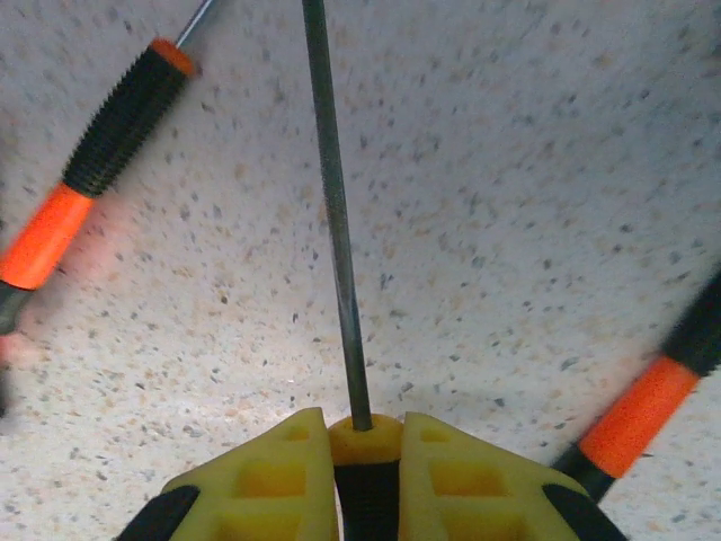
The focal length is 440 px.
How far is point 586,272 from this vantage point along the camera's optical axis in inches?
4.51

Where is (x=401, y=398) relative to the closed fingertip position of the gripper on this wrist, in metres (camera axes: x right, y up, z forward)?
(0.010, -0.001, 0.033)

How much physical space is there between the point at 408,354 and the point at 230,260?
0.06 m

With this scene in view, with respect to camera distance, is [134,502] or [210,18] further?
[134,502]

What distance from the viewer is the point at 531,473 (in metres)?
0.07

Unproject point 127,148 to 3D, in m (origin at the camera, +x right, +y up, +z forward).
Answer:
(-0.064, 0.035, 0.120)

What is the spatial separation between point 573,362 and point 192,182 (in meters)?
0.12

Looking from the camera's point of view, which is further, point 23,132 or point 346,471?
point 23,132

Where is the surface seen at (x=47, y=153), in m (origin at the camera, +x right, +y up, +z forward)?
(-0.094, 0.036, 0.131)

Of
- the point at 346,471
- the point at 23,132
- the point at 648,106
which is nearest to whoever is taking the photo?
the point at 346,471

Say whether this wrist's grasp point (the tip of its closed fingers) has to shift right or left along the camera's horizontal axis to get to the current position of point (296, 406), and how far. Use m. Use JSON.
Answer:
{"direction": "left", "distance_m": 0.021}

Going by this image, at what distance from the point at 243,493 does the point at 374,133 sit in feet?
0.29

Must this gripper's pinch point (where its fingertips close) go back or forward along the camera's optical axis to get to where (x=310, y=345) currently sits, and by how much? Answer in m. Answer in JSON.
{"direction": "forward", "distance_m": 0.035}

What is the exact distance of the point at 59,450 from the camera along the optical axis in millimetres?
144

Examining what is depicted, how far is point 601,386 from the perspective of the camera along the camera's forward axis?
11.8cm

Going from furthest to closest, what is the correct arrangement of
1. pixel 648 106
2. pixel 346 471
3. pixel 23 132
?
pixel 23 132 → pixel 648 106 → pixel 346 471

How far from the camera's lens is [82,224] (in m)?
0.13

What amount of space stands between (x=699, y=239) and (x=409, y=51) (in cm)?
8.7

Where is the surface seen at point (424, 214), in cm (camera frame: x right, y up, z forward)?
(1.7, 1.6, 11.8)

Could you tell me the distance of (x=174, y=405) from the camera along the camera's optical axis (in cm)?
13.6

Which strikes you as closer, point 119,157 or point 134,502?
point 119,157

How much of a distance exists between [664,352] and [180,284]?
5.25 inches

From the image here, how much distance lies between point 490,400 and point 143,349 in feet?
0.34

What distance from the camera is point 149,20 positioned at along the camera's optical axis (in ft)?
0.40

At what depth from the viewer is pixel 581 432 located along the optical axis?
120 mm

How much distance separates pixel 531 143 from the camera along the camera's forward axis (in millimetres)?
112

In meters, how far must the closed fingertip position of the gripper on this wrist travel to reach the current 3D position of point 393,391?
0.03
